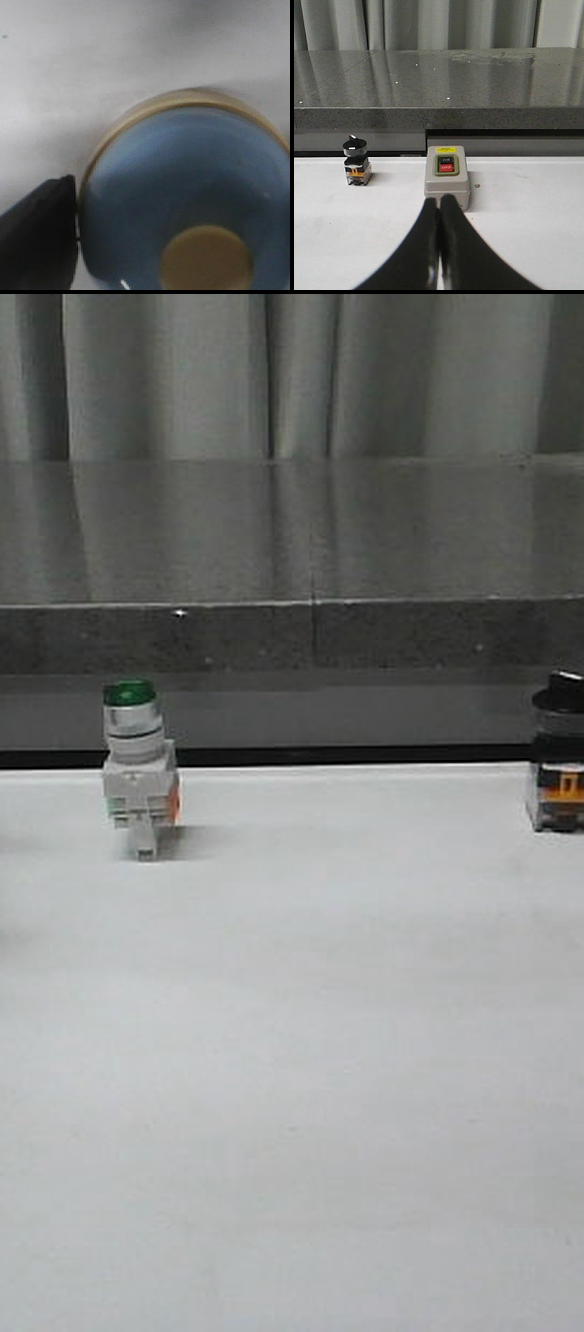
### Tell me how far into the scene the bell near (196,217) sits, measured from the camera. Answer in a sentence.
Its depth is about 10.2 cm.

### Need to know the nearer one: the point at (219,262) or the point at (180,52). Answer in a sentence.
The point at (219,262) is nearer the lens.

### Checking: how far is the point at (100,227) from my camera right now? Tell me briefly.
Around 11.0 cm.

### From the camera's point of view, is the point at (224,282) or the point at (159,73) farther away? Tell me briefly.
Looks like the point at (159,73).

### Determine the distance from the point at (70,231) to the bell near (196,217). Tell me briefly.
Close to 3.2 cm.

### i need the depth for the point at (243,75)
Tell me briefly.
Close to 13.2 cm.

### Find the distance between the point at (243,75) and the point at (159,73). Answer in a sentence.
I get 2.5 cm.

